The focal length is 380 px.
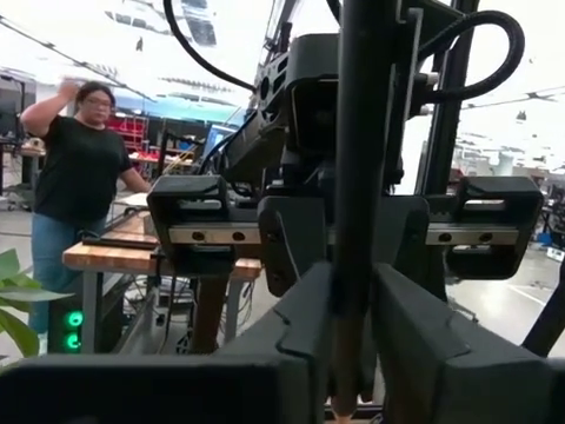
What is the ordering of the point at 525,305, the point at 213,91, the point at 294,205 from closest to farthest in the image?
the point at 294,205 < the point at 525,305 < the point at 213,91

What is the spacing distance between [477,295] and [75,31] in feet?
18.581

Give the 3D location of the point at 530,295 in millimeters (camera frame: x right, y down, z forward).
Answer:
(3019, 1014, 4324)

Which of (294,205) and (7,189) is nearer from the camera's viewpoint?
(294,205)

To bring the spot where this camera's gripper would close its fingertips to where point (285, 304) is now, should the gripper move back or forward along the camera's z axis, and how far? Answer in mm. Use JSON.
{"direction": "back", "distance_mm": 32}

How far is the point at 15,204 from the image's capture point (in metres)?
5.284

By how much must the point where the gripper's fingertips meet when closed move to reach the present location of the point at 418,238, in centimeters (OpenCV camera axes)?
(4.0, -0.8, 6.0)

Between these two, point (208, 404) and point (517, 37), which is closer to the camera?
point (208, 404)

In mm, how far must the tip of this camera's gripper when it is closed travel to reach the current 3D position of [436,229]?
91

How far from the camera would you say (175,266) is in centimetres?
21.8

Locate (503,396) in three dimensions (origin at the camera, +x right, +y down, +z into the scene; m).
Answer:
(0.026, 0.022, 0.042)

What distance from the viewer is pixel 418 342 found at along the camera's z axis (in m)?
0.066

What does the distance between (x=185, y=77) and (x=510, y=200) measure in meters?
5.167

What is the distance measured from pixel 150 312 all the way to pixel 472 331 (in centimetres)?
269.2

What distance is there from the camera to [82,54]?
4.870 metres

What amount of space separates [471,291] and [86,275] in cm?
408.3

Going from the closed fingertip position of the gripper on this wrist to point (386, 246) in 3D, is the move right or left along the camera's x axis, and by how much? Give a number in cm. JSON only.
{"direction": "right", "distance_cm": 2.4}

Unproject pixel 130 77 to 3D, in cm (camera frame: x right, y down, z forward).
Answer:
(-186.7, -166.6, 492.3)

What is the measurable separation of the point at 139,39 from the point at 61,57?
98.2 cm

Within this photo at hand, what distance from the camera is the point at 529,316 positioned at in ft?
12.180

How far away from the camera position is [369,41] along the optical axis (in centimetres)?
7.4

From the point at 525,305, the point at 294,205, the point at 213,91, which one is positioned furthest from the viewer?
the point at 213,91

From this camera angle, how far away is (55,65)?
4962 millimetres

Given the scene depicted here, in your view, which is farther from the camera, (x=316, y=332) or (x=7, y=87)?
(x=7, y=87)

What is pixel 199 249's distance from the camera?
0.718 ft

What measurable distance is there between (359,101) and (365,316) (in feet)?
0.195

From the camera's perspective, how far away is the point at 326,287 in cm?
8.6
